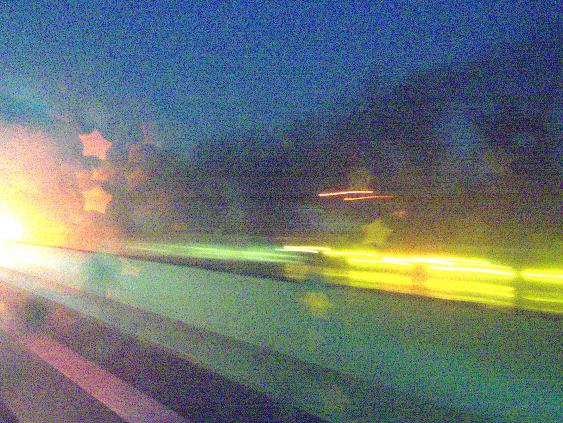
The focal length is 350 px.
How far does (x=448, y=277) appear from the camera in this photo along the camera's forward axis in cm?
1353

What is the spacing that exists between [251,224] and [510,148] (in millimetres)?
33763

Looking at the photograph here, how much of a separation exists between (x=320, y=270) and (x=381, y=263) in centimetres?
288

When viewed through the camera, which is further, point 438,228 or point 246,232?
point 246,232

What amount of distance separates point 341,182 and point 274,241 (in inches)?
924

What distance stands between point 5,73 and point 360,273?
50.4ft

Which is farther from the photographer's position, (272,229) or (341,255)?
(272,229)

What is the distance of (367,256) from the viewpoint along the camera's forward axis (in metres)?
15.5

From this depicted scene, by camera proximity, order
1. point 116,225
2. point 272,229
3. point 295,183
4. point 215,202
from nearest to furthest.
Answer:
point 272,229 → point 295,183 → point 215,202 → point 116,225

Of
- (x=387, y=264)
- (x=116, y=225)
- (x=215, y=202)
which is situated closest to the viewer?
(x=387, y=264)

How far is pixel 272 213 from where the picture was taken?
4676 centimetres

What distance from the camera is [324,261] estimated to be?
16.7 metres

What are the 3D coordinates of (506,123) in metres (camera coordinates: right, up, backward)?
(28.74, 10.95, -47.11)

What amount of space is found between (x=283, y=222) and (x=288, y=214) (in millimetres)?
2034

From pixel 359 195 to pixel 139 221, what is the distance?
2171 inches

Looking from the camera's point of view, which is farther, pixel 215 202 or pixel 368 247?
pixel 215 202

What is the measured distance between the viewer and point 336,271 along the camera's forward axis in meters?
16.3

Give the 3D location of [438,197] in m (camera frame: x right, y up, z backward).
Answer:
(6.00, 0.51, -13.97)

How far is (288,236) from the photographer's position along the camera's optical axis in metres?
39.9

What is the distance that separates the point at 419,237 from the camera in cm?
1425

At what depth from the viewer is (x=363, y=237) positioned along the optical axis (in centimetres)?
1572

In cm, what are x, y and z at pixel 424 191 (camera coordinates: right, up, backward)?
(560, 78, -1425)

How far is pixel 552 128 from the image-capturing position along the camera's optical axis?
4075 cm
